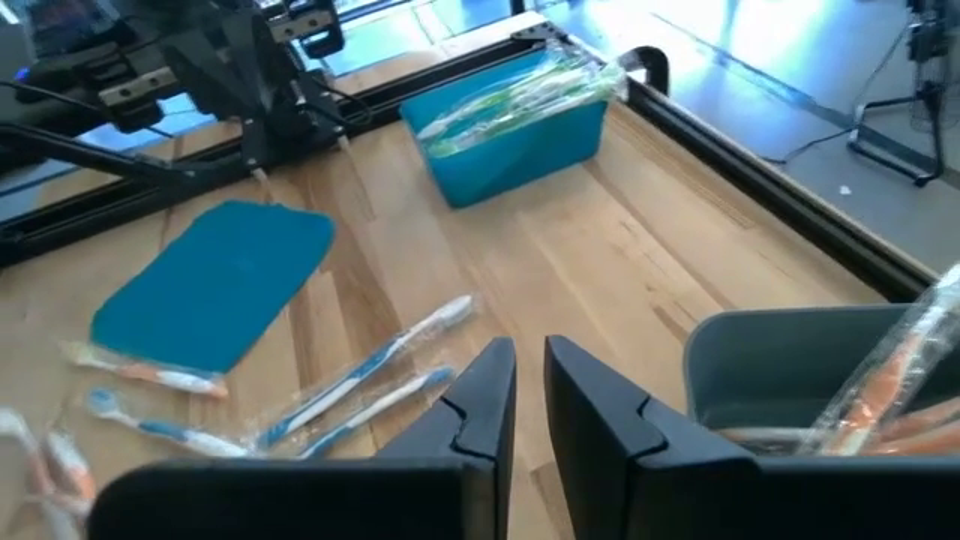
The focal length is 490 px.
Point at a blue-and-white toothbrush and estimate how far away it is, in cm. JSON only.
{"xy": [455, 312], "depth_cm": 37.9}
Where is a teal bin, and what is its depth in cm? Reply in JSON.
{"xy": [488, 170], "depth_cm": 45.7}
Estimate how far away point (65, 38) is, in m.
0.783
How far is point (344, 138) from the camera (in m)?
0.587
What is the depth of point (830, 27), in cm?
218.4
